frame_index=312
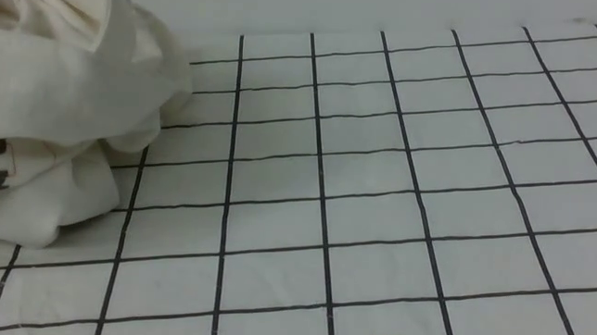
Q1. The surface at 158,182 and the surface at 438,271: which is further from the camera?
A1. The surface at 158,182.

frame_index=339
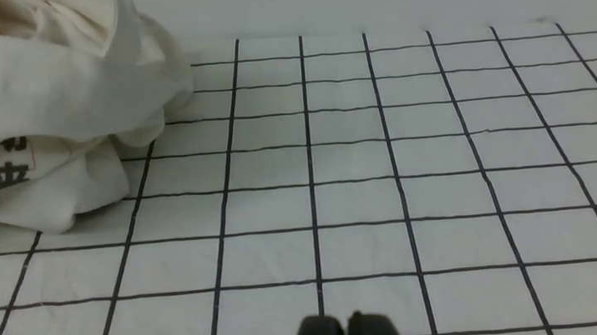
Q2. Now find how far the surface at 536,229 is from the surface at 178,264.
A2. 7.0 inches.

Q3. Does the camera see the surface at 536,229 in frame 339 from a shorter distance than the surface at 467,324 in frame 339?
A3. No.

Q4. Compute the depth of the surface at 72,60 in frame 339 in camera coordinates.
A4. 13.2 inches.

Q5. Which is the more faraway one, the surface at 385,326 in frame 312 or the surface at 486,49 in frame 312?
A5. The surface at 486,49 in frame 312.

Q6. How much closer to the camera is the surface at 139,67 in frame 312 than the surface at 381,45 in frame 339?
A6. 7.5 inches.

